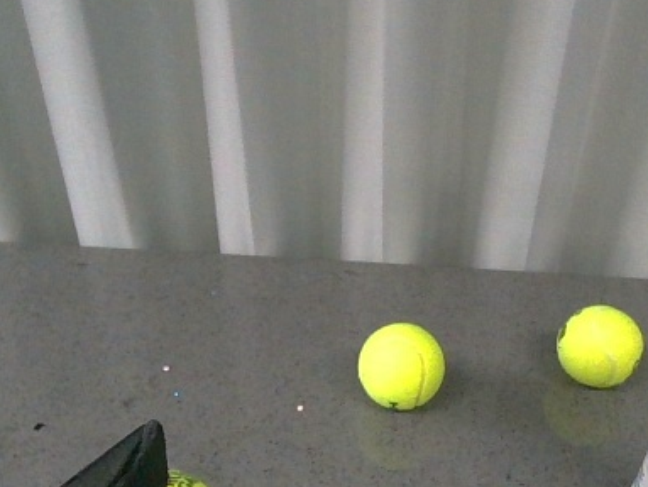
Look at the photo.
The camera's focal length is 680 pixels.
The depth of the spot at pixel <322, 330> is 24.6 inches.
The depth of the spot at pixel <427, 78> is 25.8 inches.
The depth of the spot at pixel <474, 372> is 22.3 inches.
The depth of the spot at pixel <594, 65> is 25.0 inches.
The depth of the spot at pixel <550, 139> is 26.0 inches.
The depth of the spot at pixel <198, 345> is 23.7 inches.
